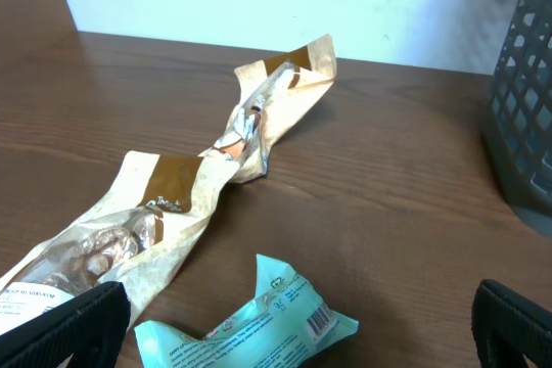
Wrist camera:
How long is a straight line from the fingertips to the teal pack?

11 centimetres

